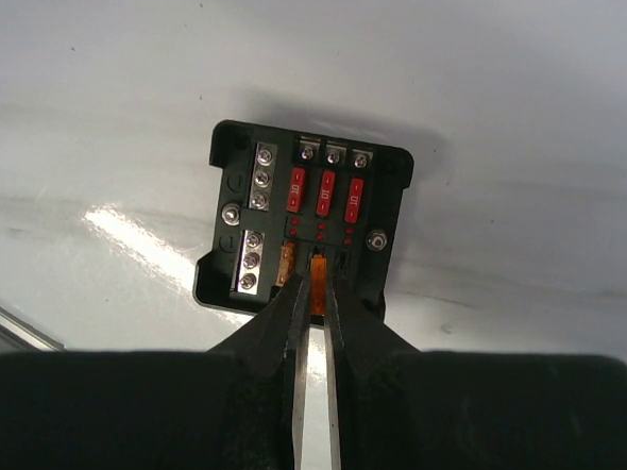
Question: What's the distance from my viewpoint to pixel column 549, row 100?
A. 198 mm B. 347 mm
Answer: A. 198 mm

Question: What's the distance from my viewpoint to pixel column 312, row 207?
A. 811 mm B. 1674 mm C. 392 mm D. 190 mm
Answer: D. 190 mm

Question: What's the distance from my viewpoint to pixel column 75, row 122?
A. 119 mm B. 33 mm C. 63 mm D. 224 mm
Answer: D. 224 mm

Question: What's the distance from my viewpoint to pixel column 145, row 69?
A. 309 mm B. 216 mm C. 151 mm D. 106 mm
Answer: B. 216 mm

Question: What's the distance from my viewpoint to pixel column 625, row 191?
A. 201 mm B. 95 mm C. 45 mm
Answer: A. 201 mm

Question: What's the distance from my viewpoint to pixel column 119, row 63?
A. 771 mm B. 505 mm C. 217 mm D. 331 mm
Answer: C. 217 mm

